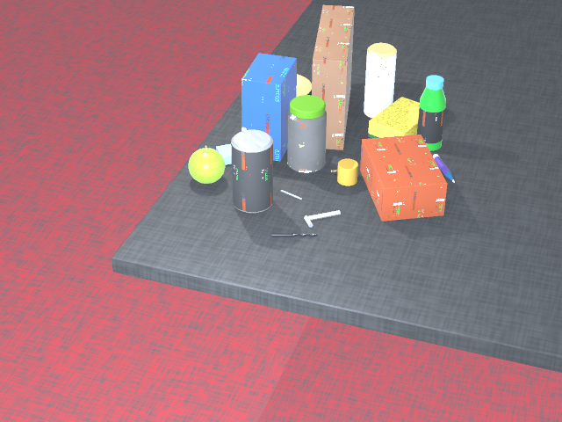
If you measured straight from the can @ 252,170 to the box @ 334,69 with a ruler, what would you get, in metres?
0.25 m
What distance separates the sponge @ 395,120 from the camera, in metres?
1.94 m
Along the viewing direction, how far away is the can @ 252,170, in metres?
1.71 m
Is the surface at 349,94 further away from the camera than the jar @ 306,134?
yes
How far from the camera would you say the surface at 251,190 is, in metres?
1.73 m
